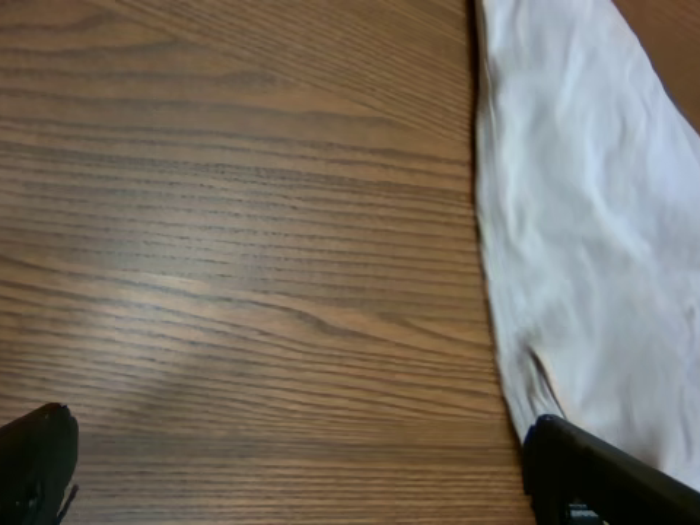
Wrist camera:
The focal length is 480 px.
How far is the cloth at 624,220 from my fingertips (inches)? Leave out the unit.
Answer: 14.5
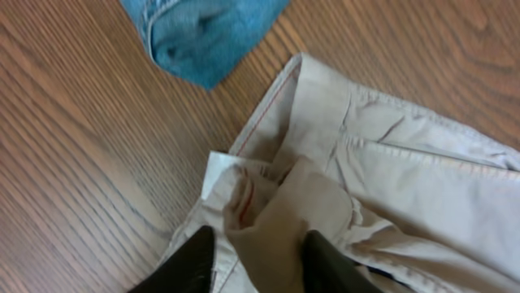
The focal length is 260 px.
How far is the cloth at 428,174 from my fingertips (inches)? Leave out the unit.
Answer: 6.7
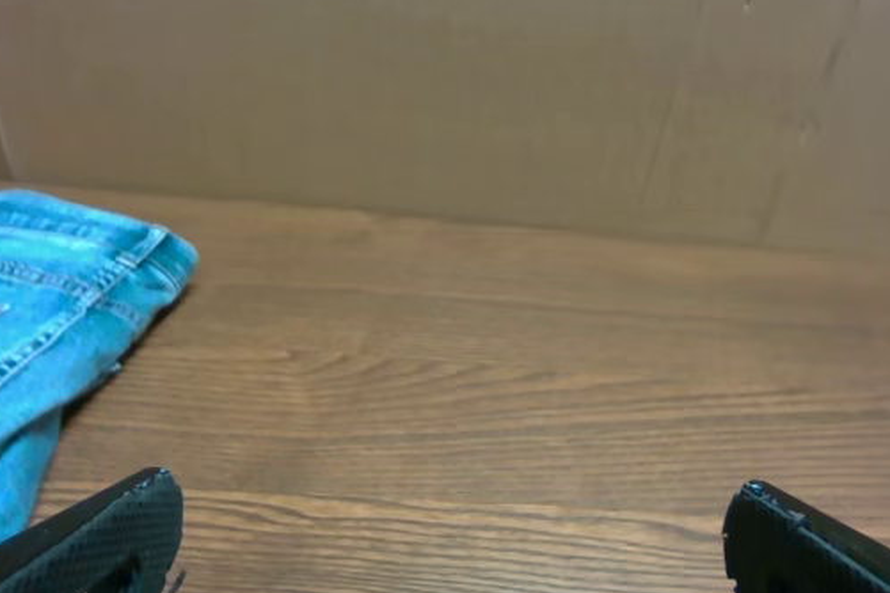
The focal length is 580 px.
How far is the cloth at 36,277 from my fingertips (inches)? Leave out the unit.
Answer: 15.0
